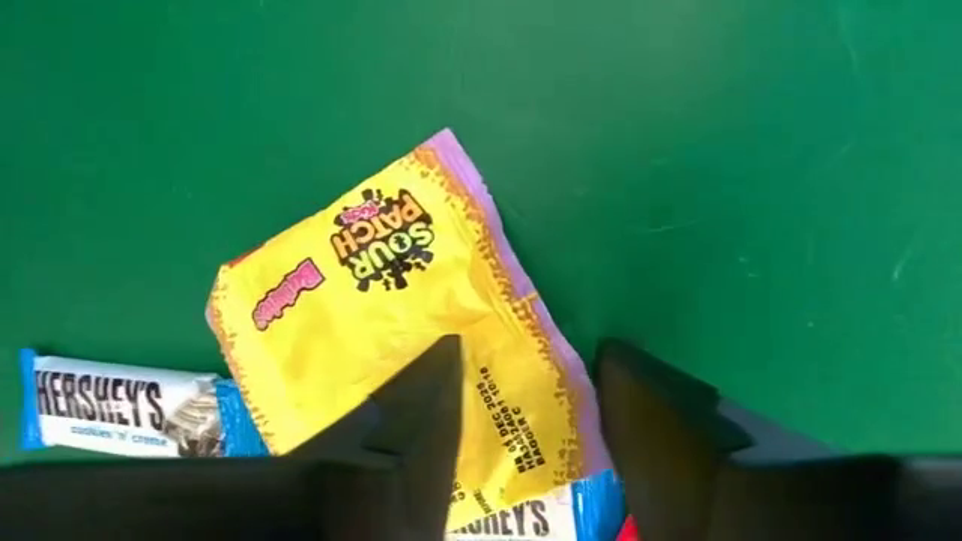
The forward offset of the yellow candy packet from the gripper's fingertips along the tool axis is 0.6 cm.
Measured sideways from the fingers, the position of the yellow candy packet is 3.2 cm to the left.
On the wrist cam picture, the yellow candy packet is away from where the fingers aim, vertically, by 1.7 cm up.
